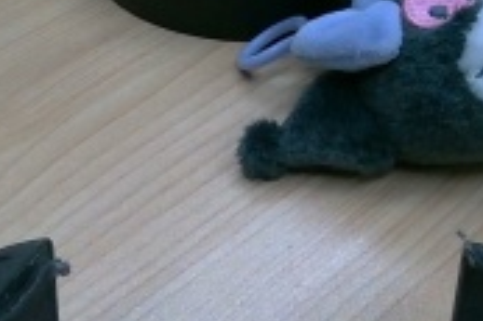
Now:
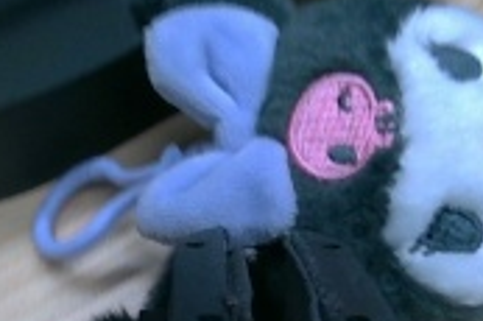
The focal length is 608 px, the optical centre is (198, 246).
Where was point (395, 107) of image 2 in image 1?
moved
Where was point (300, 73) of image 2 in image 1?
moved
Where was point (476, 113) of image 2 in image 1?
moved
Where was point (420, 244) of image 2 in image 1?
moved
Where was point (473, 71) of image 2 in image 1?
moved
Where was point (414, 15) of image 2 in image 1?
moved
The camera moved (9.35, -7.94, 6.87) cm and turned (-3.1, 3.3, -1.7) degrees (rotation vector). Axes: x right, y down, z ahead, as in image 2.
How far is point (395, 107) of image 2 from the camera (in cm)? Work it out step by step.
Match in image 1: it moved, so can't triangulate
Estimated depth ≈ 9.1 cm
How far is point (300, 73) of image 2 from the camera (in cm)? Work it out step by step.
Match in image 1: it moved, so can't triangulate
Estimated depth ≈ 9.9 cm
